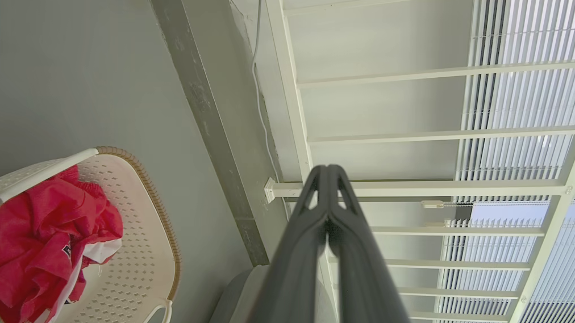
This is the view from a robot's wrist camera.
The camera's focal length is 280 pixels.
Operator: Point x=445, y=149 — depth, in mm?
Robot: roughly 965 millimeters
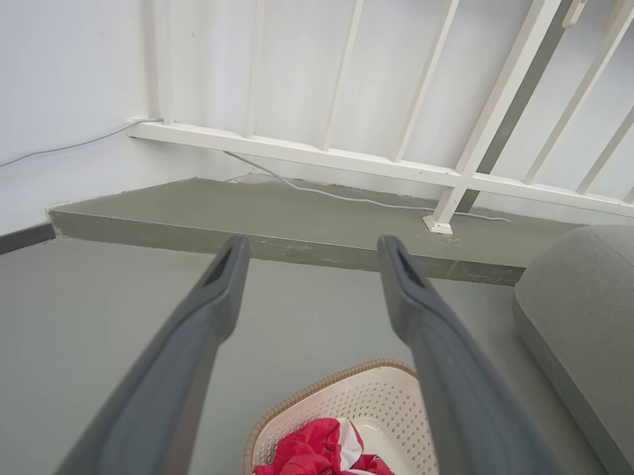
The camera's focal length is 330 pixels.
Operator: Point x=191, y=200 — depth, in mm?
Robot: roughly 840 millimeters
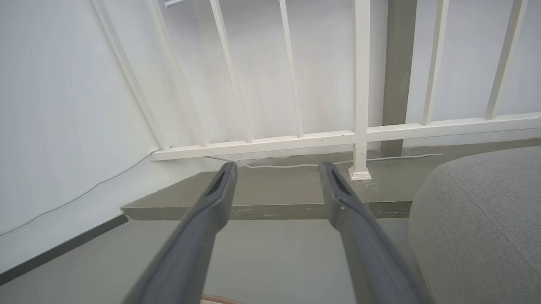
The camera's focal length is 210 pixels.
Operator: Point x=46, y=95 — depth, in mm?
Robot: roughly 662 millimeters
